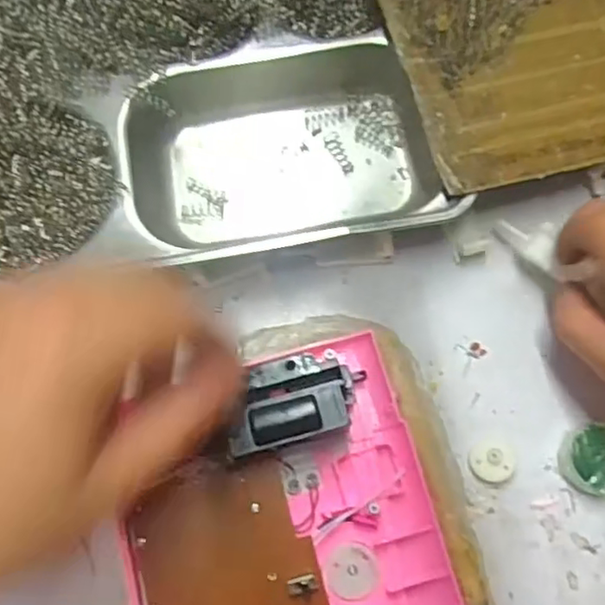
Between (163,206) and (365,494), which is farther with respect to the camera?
(163,206)

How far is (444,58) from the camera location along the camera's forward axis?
316 millimetres

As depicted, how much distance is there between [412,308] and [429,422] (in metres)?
0.071

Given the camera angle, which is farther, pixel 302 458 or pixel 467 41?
pixel 467 41

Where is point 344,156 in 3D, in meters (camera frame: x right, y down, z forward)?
(0.023, -0.082, 0.351)

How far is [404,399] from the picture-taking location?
286mm

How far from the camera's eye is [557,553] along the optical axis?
30.4cm

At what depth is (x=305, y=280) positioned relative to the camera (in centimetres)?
34.1

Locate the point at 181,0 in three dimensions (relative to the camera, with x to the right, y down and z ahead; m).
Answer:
(-0.062, -0.156, 0.326)

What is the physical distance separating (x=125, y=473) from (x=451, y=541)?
0.490 feet

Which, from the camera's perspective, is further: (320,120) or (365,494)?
(320,120)

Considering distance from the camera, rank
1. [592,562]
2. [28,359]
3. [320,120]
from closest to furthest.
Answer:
[28,359] < [592,562] < [320,120]

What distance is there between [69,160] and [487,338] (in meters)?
0.231

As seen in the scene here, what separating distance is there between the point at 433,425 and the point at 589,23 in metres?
0.229

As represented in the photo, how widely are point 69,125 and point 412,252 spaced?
188mm

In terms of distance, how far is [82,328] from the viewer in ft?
0.552

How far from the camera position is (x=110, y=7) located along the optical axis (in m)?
0.321

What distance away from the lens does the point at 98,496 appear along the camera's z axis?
0.178 meters

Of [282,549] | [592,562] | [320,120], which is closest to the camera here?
[282,549]

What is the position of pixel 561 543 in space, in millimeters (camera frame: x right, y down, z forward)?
(125, 117, 306)

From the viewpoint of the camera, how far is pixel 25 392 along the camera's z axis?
161 mm

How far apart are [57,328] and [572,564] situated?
26.6 cm

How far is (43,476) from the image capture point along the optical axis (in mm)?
165
